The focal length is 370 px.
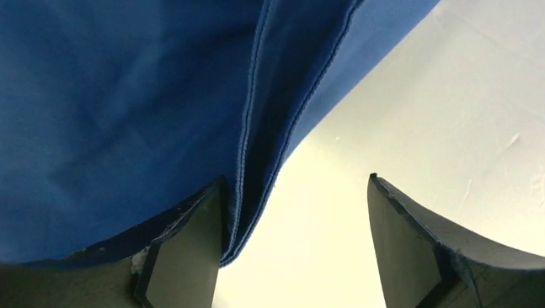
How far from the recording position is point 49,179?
0.151 m

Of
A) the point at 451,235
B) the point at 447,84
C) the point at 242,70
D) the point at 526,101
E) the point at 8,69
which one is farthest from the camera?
the point at 447,84

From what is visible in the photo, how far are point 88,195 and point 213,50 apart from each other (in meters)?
0.082

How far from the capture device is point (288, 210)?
1.126 feet

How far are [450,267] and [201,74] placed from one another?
12.4 cm

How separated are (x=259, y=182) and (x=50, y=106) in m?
0.079

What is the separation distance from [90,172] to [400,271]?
0.129 metres

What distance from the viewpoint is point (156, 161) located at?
17.0cm

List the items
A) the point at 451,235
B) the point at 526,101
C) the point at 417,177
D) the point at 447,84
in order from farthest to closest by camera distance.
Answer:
the point at 417,177, the point at 447,84, the point at 526,101, the point at 451,235

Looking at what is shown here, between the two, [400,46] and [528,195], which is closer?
[528,195]

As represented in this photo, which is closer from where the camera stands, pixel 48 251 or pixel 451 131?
pixel 48 251

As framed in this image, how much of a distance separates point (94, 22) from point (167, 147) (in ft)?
0.202

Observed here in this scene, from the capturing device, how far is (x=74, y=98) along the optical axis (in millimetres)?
138

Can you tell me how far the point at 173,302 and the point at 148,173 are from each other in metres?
0.092

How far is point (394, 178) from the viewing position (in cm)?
26.6

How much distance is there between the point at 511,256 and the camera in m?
0.067

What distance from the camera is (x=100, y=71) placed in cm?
13.8

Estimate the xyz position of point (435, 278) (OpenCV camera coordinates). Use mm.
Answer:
(34, 26, 74)

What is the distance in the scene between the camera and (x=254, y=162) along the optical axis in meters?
0.134

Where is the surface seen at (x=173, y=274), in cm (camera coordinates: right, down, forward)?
(-2.3, 2.8, 8.8)

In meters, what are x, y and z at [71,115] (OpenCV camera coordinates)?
(-0.075, -0.014, 0.141)

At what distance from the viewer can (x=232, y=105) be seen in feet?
0.537
